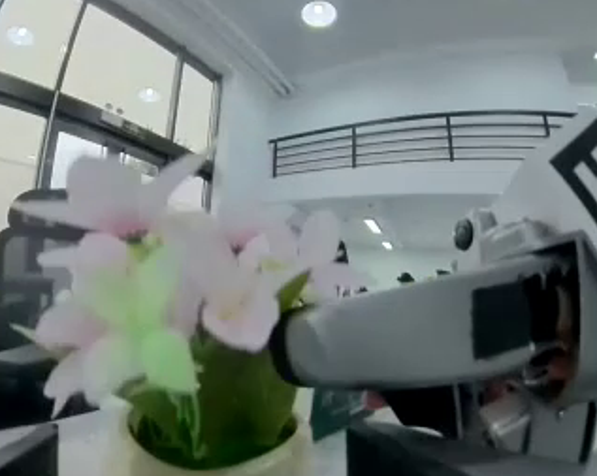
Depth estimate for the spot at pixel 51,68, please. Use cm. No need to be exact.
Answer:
211 cm.
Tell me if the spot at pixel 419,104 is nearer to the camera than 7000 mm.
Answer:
yes
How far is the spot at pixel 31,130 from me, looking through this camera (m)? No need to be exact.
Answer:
1.98 m from the camera.
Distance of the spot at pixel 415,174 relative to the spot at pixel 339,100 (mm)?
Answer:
~1843 mm
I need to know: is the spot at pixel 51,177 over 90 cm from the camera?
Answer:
yes
